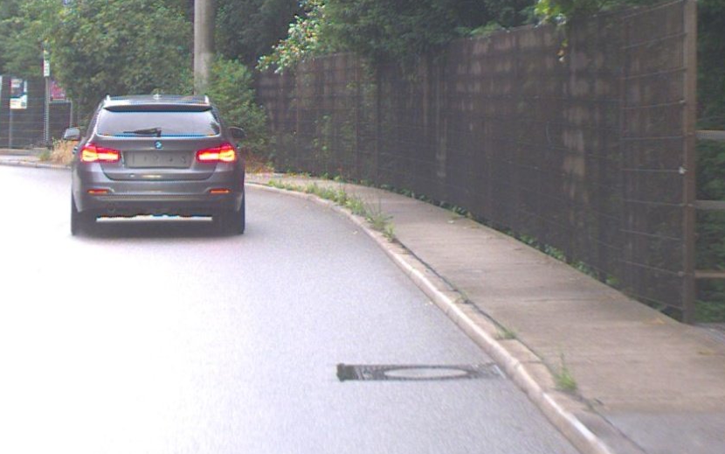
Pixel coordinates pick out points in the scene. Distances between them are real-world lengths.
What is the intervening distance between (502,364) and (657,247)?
347 centimetres

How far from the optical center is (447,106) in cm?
3677

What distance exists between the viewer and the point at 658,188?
773 inches

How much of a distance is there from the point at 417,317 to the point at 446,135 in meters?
17.3

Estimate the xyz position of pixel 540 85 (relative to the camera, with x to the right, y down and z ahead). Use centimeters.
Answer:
(162, -128, 2734)

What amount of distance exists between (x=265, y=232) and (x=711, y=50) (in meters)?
9.20

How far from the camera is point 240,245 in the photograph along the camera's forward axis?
28242 millimetres

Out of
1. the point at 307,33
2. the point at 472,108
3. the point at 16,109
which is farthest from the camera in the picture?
the point at 16,109

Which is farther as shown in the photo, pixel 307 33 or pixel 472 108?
pixel 307 33

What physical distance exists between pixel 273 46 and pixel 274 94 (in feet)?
12.5

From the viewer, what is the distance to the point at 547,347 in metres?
16.5

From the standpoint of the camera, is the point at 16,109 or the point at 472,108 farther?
the point at 16,109

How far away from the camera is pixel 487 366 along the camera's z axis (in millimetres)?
16382

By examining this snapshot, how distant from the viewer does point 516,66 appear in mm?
29727

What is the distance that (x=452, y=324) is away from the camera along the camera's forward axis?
19.3 metres

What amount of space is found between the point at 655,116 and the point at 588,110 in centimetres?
411

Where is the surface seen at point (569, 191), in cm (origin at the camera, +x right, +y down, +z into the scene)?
(174, -30, 2525)

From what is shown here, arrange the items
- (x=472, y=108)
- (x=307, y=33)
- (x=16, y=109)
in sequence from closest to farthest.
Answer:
1. (x=472, y=108)
2. (x=307, y=33)
3. (x=16, y=109)

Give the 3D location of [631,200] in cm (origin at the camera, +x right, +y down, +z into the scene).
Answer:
(189, -19, 2108)

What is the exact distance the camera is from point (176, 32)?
53.9 m

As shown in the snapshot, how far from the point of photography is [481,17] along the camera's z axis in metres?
33.2

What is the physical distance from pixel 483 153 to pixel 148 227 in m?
5.08
